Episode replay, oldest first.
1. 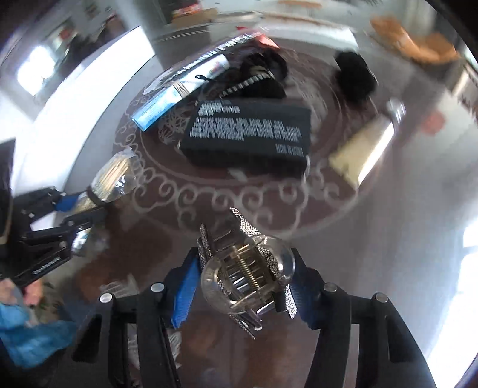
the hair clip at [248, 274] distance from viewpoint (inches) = 3.7
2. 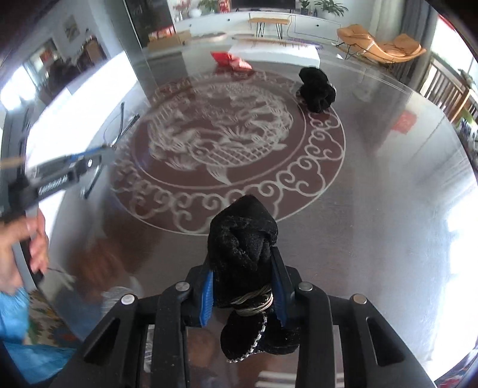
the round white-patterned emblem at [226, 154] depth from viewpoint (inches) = 6.6
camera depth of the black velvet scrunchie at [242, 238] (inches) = 4.2
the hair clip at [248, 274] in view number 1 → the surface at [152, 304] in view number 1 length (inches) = 2.0
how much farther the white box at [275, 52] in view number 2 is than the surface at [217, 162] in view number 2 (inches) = 3.2
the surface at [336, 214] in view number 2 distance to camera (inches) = 5.4
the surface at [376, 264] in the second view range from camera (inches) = 4.5
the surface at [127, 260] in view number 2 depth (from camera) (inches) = 5.5
